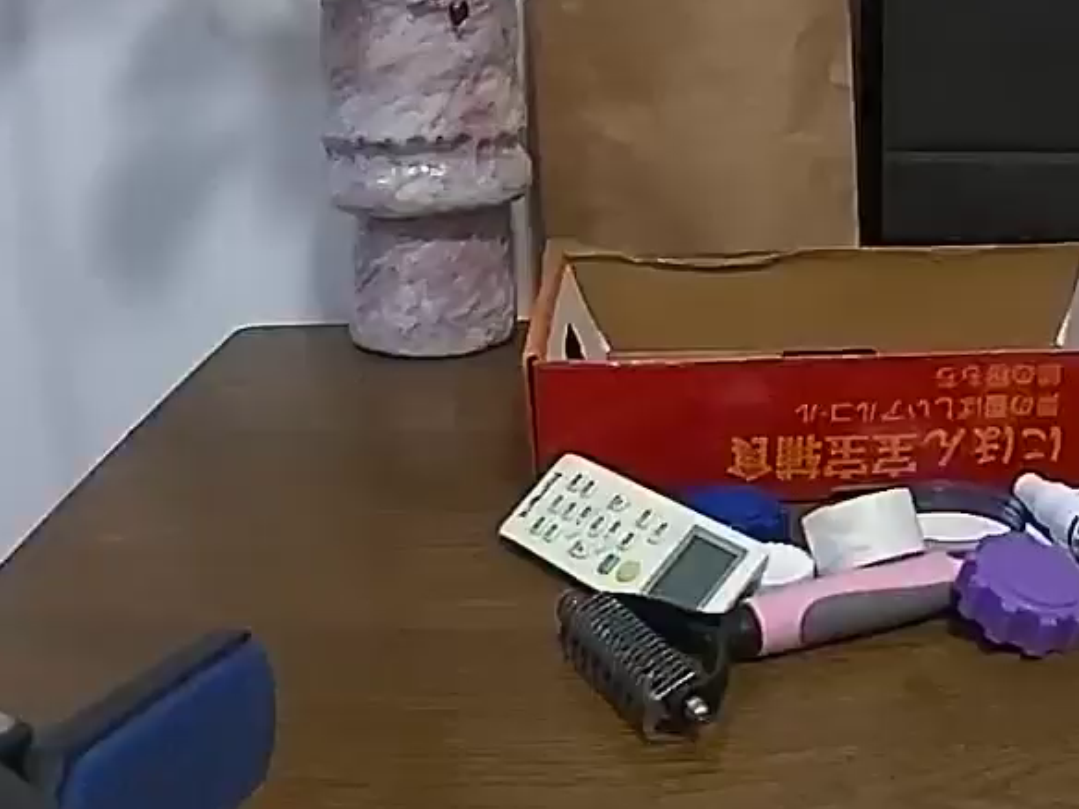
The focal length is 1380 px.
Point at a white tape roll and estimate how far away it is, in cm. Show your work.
Location: (865, 532)
Opposite edges: (806, 546), (917, 516)
Size in the image = √((917 - 806)² + (546 - 516)²) = 115 px
Physical size ≈ 4.4 cm
Distance from the camera = focal length × physical size / size in the image = 1380 × 4.4 / 115 = 52.8 cm
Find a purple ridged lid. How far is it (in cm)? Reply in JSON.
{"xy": [1026, 597], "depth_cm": 48.1}
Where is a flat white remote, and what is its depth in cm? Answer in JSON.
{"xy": [634, 536], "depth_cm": 54.3}
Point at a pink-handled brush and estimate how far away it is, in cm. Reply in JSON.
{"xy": [727, 638], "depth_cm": 47.3}
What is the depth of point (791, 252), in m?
0.880
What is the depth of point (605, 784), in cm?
41.2
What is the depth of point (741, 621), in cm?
48.2
